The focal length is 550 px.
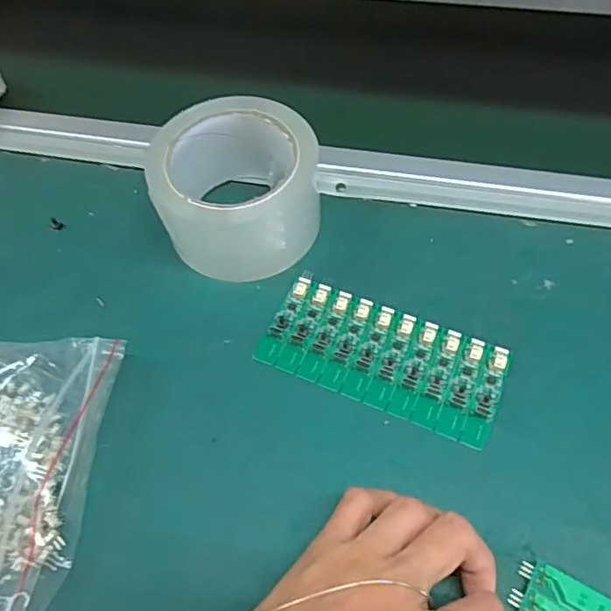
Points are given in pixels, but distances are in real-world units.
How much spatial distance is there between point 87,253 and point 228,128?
129 mm

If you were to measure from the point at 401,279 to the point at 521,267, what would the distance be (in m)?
0.079

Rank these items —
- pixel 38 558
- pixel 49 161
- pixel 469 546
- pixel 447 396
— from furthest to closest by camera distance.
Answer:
1. pixel 49 161
2. pixel 447 396
3. pixel 38 558
4. pixel 469 546

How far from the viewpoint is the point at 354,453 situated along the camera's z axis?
0.972ft

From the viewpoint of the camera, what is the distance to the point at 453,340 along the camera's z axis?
1.061ft

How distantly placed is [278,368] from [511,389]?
133 millimetres

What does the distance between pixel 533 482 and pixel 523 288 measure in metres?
0.123

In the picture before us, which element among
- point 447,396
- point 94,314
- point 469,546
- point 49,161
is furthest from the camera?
point 49,161

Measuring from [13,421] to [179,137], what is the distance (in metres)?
0.194

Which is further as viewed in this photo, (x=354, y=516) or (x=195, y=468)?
(x=195, y=468)

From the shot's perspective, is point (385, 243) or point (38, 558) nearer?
point (38, 558)

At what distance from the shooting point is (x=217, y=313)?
34.9 centimetres

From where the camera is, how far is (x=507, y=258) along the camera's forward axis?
1.181 feet

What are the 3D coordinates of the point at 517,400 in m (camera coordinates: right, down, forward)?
(0.118, 0.053, 0.304)

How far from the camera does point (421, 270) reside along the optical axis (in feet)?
1.170

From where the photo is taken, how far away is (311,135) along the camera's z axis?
0.337m

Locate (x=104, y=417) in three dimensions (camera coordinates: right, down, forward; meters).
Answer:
(-0.108, 0.060, 0.294)

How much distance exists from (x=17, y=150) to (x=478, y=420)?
39.4 cm

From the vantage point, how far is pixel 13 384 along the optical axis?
317 millimetres

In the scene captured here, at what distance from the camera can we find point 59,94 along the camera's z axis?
0.480 metres

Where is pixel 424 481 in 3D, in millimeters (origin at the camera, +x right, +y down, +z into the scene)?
(63, 93, 288)

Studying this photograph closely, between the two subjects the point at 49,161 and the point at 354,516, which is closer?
the point at 354,516

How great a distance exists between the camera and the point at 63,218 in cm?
39.3
